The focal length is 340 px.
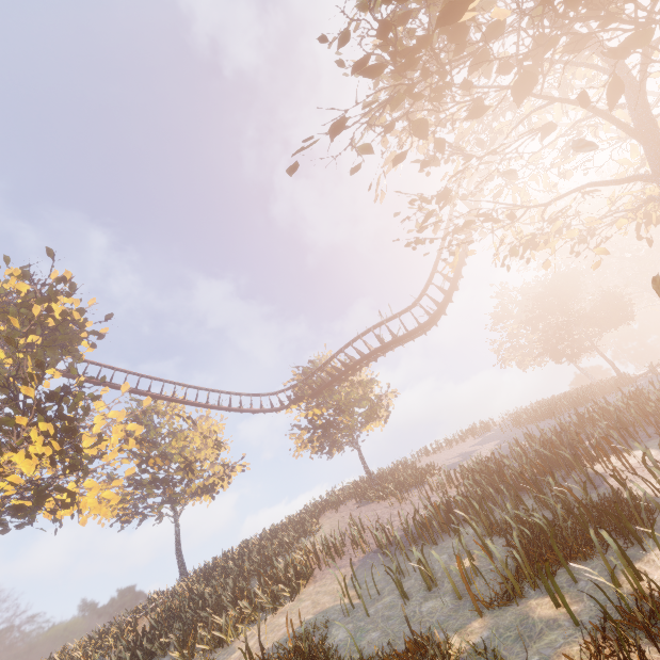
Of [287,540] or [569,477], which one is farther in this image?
[287,540]

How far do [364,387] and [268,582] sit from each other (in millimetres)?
14797

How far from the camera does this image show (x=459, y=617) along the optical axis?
21.1 feet

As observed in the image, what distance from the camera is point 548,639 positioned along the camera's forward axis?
4.81 metres

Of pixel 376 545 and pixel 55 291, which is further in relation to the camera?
pixel 55 291

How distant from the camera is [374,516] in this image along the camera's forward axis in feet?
57.7

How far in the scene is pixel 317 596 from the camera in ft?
37.8

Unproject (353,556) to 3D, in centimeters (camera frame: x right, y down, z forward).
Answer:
(99, 940, 1404)

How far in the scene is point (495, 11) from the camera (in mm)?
4921

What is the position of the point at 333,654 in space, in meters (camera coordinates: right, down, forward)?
(0.08, 6.83, 7.10)

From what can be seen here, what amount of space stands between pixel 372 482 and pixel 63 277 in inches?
904

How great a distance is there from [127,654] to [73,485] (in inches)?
286

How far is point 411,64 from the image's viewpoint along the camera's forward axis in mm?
5525

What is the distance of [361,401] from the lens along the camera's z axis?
2481 centimetres

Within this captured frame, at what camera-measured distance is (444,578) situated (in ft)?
27.6

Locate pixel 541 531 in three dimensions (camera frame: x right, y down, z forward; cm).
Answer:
(483, 461, 771)

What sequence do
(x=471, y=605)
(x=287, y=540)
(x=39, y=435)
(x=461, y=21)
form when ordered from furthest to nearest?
1. (x=287, y=540)
2. (x=39, y=435)
3. (x=471, y=605)
4. (x=461, y=21)

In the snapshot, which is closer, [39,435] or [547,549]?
[547,549]

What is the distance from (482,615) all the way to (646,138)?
9260 millimetres

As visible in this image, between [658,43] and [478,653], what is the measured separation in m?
11.0

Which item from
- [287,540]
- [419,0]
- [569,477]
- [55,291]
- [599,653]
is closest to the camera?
[599,653]

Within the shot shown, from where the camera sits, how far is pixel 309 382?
29.3 meters

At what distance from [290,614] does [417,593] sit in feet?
17.1
